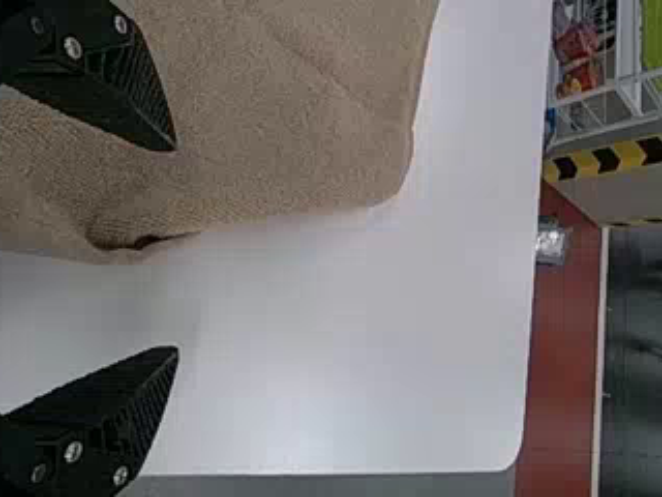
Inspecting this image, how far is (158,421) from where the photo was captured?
0.17 m

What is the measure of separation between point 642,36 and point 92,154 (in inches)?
67.87

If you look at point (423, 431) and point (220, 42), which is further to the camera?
point (423, 431)

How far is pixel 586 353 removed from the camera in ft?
8.19

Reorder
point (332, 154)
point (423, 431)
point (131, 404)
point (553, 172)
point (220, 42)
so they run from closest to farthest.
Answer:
point (131, 404) → point (220, 42) → point (332, 154) → point (423, 431) → point (553, 172)

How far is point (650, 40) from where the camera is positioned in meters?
1.35

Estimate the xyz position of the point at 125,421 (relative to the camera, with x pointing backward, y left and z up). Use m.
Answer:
(-0.146, 0.066, -0.056)

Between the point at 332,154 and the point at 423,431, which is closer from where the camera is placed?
the point at 332,154

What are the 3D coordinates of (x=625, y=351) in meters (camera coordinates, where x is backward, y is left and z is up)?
(-2.880, -1.952, -0.678)

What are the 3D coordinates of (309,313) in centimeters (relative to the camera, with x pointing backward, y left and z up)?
(-30.4, 1.4, -4.4)

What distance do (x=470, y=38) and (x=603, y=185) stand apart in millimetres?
2185

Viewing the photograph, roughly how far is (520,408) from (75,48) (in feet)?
1.59

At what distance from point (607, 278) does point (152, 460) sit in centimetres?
314.5

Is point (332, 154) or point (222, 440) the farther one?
point (332, 154)

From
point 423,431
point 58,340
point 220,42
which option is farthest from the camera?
point 423,431

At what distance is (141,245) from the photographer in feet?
0.77

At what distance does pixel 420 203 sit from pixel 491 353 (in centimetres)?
17.0

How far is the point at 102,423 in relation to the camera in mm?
135

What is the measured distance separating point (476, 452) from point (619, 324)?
9.907ft

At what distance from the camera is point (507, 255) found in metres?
0.47

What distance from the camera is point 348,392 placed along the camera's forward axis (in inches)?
12.61

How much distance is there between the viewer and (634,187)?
219.5 centimetres

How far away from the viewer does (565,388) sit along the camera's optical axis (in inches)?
90.52
